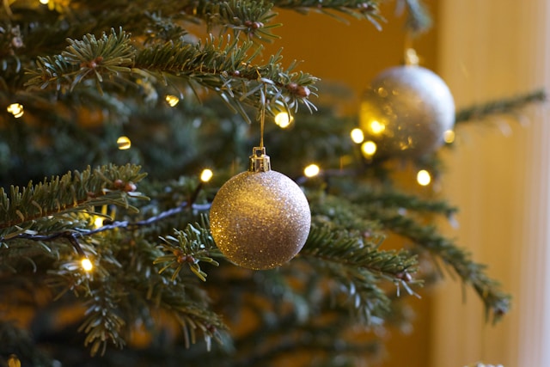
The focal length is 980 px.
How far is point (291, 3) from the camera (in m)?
0.685
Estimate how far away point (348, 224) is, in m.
0.700
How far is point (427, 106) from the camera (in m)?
0.755
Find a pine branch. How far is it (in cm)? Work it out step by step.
Location: (180, 63)
Opposite edges: (40, 58), (314, 81)
Size in pixels = sqrt((314 - 40)^2 + (81 - 58)^2) = 275 px
Real size: about 16.5 cm
Depth = focal length * real size / size in pixels = 980 * 16.5 / 275 = 58.8 cm
